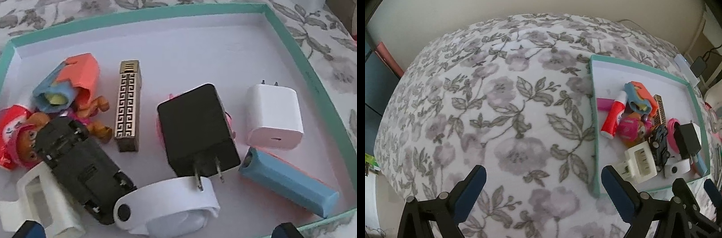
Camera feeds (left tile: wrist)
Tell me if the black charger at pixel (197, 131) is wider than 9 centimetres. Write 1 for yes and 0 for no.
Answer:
0
